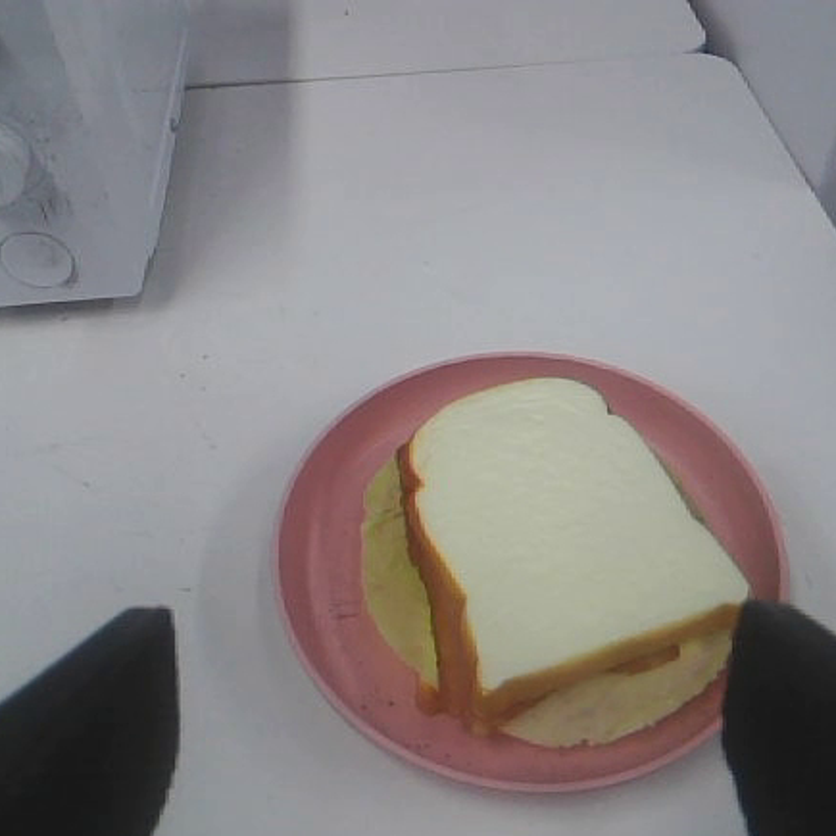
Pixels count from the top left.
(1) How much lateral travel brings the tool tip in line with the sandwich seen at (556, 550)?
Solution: 4.5 centimeters to the right.
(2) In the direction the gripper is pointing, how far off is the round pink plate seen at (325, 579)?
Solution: 26.0 centimeters.
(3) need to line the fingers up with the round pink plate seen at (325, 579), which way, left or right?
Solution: Left.
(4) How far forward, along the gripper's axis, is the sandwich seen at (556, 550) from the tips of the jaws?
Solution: 22.1 centimeters.
